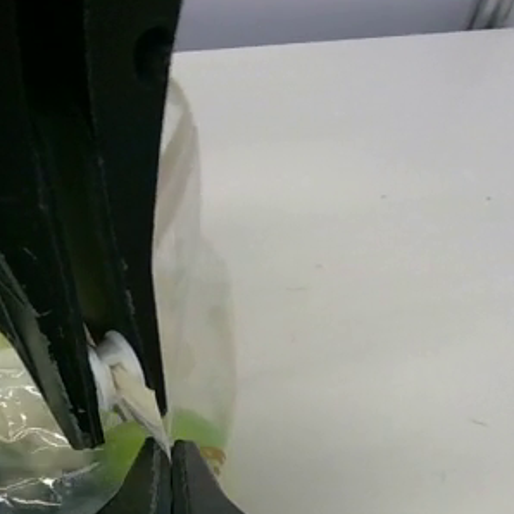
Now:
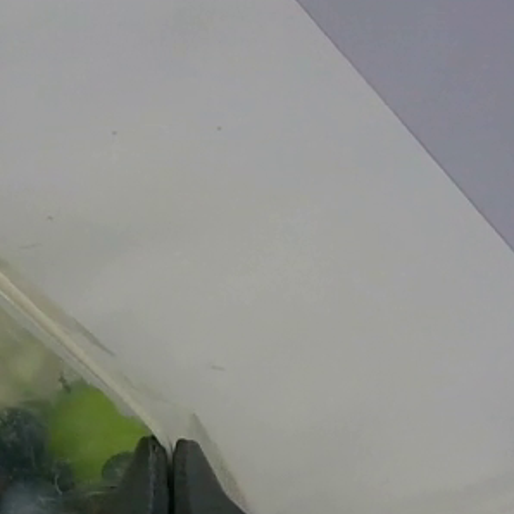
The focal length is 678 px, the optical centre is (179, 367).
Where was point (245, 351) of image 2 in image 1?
[513, 410]
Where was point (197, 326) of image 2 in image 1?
[461, 380]
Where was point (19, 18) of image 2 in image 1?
[301, 95]
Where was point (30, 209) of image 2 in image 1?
[301, 256]
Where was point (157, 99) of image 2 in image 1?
[428, 168]
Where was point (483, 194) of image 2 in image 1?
out of view
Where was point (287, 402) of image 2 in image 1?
out of view
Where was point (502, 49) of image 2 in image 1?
out of view
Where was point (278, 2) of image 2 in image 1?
out of view
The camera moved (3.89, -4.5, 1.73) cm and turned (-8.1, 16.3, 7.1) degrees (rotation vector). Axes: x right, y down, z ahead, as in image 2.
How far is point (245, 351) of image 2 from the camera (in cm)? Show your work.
Match in image 1: (513, 410)
Lens distortion: small
Corrected for the turn = (513, 410) rotated by (8.1, -16.3, -7.1) degrees = (296, 287)
Disparity in y = 287 - 351 = -64 px
Pixels from centre = 287 - 367 = -80 px
Depth = (focal length · move down - pixels from centre · move ahead) / disparity = (678 · (-4.5) - (-80) · 1.73) / (-64) = (-3051 - (-138.4)) / (-64) = -2912.6 / (-64) = 45.5 cm
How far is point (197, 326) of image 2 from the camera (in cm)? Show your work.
Match in image 1: (461, 380)
Lens distortion: small
Corrected for the turn = (461, 380) rotated by (8.1, -16.3, -7.1) degrees = (249, 264)
Disparity in y = 264 - 326 = -62 px
Pixels from centre = 264 - 367 = -103 px
Depth = (focal length · move down - pixels from centre · move ahead) / disparity = (678 · (-4.5) - (-103) · 1.73) / (-62) = (-3051 - (-178.19)) / (-62) = -2872.81 / (-62) = 46.3 cm
